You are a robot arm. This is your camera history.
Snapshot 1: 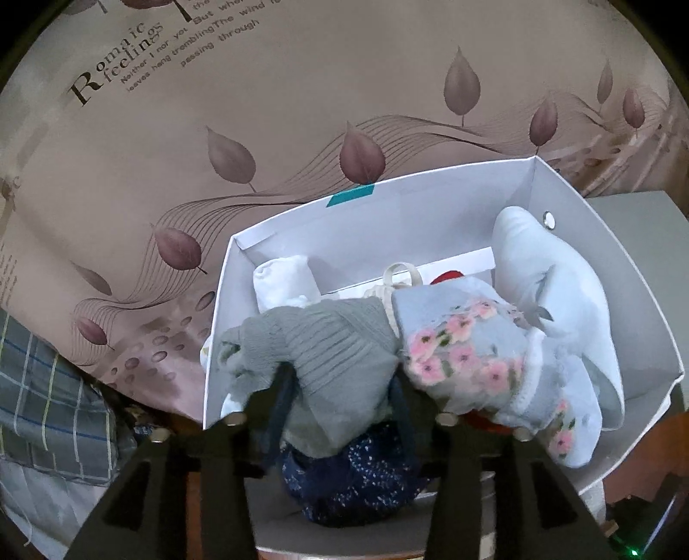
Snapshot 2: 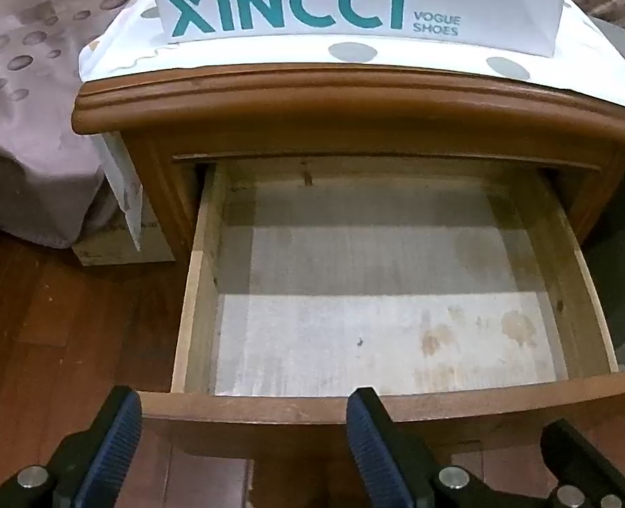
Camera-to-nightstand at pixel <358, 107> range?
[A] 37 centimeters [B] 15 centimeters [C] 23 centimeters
C
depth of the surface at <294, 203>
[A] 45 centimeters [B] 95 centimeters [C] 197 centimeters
A
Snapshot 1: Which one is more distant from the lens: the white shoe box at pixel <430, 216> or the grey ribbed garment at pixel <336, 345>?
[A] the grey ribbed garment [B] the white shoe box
B
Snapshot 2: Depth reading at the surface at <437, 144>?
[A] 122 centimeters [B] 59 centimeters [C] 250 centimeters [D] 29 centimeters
D
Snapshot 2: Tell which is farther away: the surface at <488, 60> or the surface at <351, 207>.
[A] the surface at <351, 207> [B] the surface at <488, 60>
A
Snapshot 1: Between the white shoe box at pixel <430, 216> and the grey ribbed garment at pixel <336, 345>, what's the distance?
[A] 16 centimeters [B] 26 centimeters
A
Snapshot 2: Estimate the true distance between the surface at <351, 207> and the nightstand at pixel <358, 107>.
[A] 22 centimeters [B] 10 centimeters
A
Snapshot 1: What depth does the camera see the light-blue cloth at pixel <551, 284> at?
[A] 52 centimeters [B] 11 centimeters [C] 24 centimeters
B
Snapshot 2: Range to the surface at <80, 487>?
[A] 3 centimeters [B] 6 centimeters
B
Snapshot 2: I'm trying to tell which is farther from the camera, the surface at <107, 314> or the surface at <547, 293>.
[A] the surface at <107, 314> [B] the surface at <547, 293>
A
